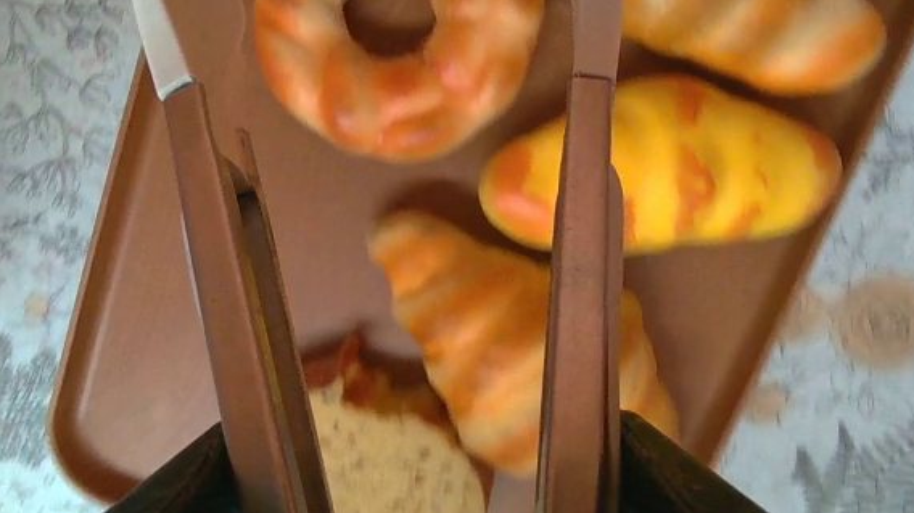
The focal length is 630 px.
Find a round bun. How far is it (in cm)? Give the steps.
Position in the image: (407, 108)
Endpoints: (255, 12), (543, 12)
Size in the image = 543 − 255 = 288 px
Real size ≈ 10.4 cm
Distance = focal length × real size ÷ size in the image = 630 × 10.4 ÷ 288 = 22.8 cm
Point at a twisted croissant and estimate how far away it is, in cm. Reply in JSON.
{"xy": [469, 298], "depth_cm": 22.0}
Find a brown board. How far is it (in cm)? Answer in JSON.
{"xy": [132, 402], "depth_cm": 27.6}
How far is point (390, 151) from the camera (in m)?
0.232
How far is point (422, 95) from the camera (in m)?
0.223
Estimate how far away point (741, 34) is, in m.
0.207
